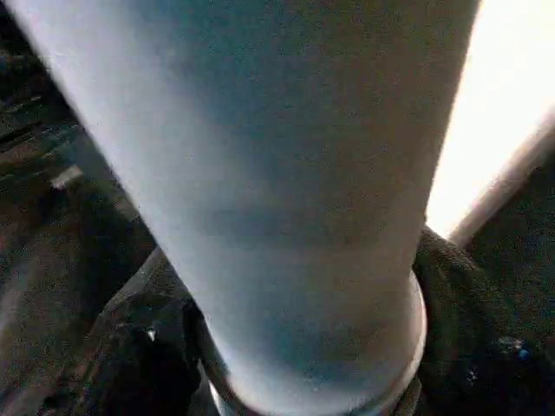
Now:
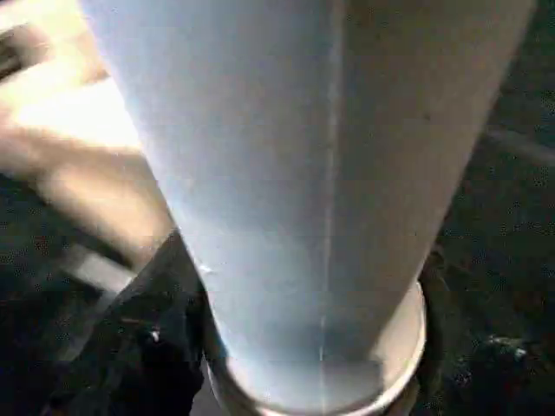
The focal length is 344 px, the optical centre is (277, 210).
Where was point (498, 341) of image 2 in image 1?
on the gripper
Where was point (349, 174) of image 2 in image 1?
moved
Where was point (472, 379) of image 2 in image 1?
on the gripper
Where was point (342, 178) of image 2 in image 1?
moved
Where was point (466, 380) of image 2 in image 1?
on the gripper
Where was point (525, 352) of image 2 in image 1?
on the gripper
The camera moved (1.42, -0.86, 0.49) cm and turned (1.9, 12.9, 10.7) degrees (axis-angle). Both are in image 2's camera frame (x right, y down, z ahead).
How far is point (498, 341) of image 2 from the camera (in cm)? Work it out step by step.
Same point in image 1: it moves with the camera, so can't triangulate
Depth ≈ 6.1 cm
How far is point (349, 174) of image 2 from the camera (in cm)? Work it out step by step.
Same point in image 1: it moved, so can't triangulate
Depth ≈ 4.5 cm
